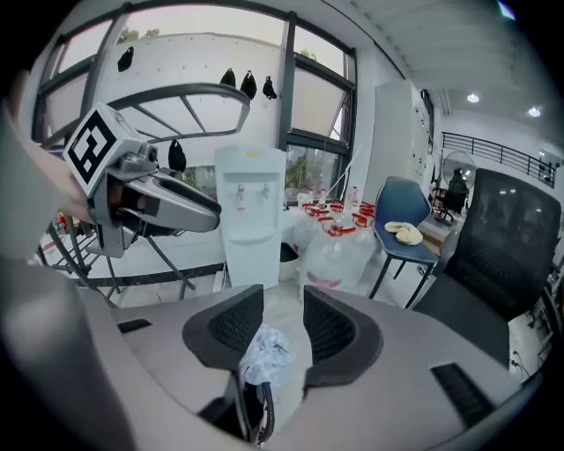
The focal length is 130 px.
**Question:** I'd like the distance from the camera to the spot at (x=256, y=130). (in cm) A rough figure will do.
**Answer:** about 97 centimeters

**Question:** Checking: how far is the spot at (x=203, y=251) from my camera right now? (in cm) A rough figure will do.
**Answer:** about 80 centimeters

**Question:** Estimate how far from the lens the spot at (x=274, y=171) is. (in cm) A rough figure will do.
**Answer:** about 55 centimeters

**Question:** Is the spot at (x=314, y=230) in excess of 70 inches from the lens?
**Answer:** nope

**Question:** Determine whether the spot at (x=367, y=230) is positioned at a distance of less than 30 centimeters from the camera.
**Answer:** nope

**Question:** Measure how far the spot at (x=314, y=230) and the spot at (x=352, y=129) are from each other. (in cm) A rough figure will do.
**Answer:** about 135 centimeters

